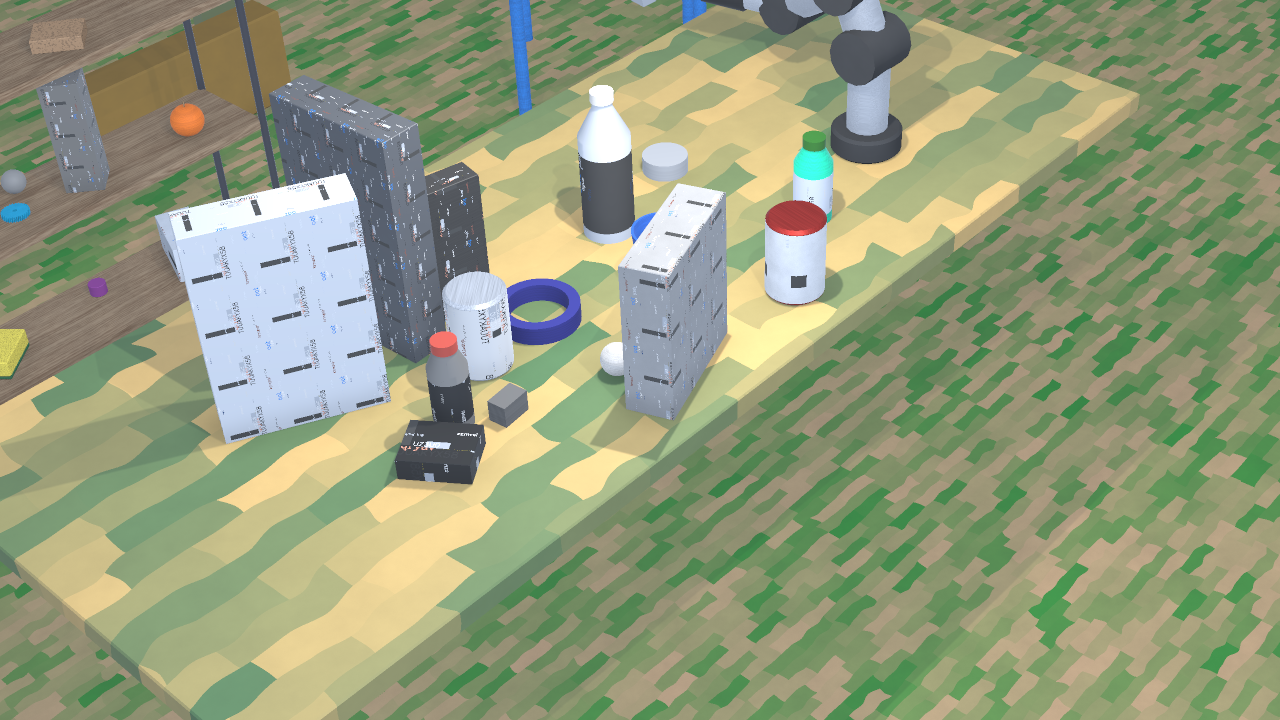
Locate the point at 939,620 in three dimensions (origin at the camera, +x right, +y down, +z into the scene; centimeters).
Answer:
(44.4, 38.6, 255.9)

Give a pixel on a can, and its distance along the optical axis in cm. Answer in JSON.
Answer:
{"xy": [795, 252], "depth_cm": 205.5}

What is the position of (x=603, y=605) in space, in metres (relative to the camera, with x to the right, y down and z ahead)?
(-0.055, 0.371, 2.609)

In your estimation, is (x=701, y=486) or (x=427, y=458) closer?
(x=427, y=458)

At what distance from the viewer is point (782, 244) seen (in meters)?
2.053

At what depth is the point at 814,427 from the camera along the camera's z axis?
9.552 feet

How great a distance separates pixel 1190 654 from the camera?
97.97 inches

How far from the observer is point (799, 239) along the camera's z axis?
6.704 feet

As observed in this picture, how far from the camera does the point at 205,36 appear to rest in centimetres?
365.5

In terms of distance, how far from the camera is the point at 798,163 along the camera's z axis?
2.197 m

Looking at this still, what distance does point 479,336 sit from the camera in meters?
1.972

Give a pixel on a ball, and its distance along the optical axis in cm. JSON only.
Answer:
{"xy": [613, 359], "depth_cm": 198.8}

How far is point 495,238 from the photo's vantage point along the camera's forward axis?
7.376 ft

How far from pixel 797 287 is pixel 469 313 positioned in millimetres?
408

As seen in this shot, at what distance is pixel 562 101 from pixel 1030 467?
3.204 feet

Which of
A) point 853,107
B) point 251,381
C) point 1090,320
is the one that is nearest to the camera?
point 251,381

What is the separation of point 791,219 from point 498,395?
1.358ft

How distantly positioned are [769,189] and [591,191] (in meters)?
0.269

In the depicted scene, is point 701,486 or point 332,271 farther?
point 701,486
